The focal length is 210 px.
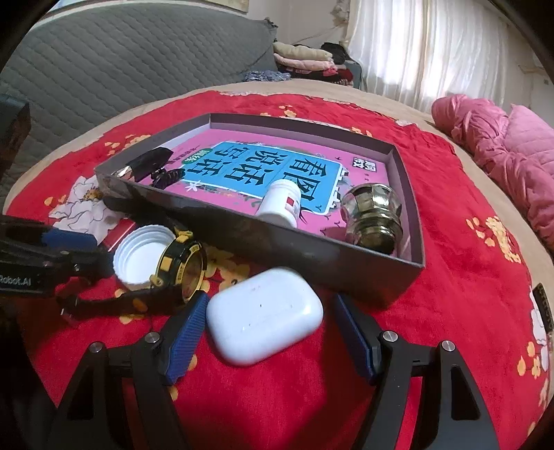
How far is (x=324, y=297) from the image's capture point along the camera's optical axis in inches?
4.71

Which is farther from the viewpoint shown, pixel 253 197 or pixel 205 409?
pixel 253 197

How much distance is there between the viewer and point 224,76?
96.2cm

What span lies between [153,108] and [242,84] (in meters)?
0.544

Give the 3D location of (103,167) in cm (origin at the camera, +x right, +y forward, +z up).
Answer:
(-19.1, 17.6, 7.9)

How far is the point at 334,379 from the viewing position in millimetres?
85

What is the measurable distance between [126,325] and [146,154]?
7.43 inches

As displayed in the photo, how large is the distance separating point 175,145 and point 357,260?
286 mm

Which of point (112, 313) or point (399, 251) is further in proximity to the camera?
point (399, 251)

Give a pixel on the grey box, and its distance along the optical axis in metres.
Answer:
[312,256], 0.111 metres

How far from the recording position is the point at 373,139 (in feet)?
0.806

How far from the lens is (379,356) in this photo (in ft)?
0.209

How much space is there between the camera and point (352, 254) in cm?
9.9

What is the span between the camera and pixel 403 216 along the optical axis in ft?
0.478

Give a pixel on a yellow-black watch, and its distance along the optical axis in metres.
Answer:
[184,268], 0.101 metres

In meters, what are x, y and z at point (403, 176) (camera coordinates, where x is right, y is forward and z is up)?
(0.128, 0.175, 0.059)

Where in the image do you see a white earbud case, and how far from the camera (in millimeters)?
(265, 315), 97 millimeters

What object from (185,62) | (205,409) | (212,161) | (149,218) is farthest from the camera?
(185,62)

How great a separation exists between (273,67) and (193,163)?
1783 millimetres

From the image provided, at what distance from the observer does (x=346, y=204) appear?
127 mm
